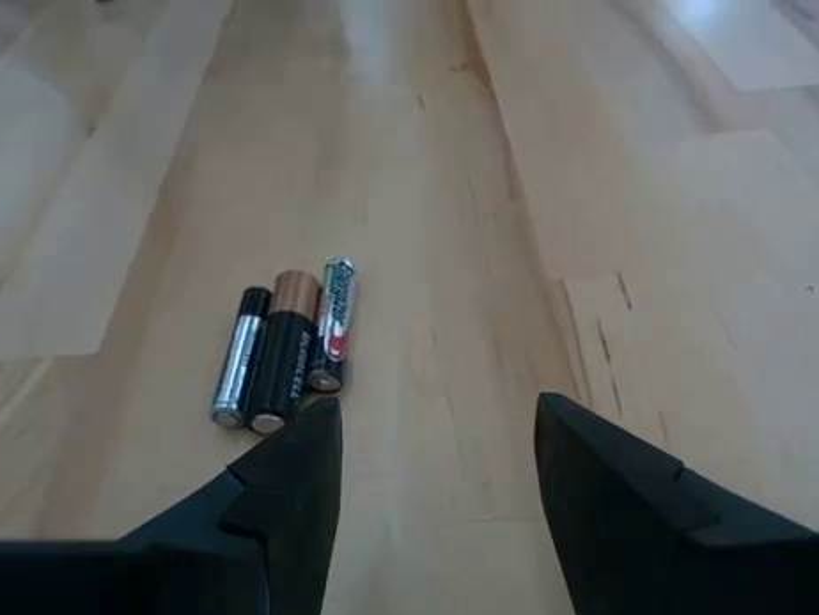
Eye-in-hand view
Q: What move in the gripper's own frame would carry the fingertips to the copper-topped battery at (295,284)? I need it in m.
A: 0.033 meters to the left, then 0.007 meters up, then 0.065 meters forward
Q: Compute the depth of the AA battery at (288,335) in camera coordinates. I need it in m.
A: 0.156 meters
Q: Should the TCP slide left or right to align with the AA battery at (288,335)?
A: Left
